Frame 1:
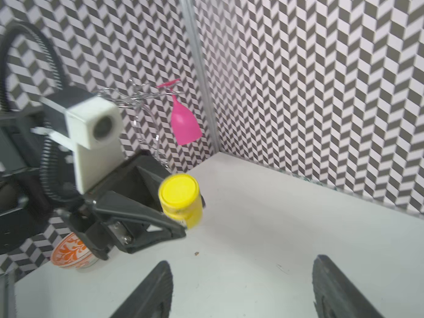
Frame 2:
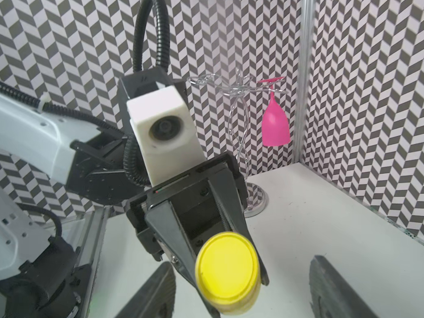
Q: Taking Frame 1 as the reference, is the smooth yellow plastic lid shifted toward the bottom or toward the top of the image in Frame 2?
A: Toward the bottom.
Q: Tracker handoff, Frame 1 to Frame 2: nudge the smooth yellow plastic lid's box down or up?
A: Down.
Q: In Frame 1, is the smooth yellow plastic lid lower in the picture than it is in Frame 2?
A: No.
